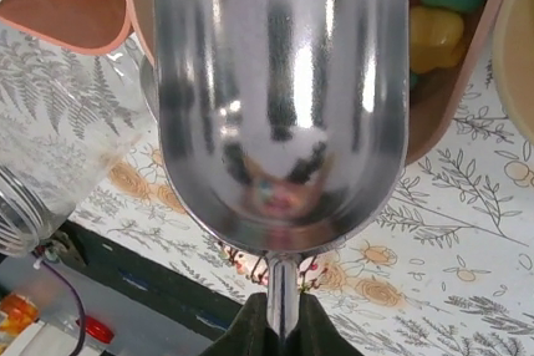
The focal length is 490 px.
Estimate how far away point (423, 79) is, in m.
0.149
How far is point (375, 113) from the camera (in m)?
0.108
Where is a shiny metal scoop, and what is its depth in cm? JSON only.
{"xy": [283, 32], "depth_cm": 10.0}
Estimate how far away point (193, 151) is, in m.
0.112
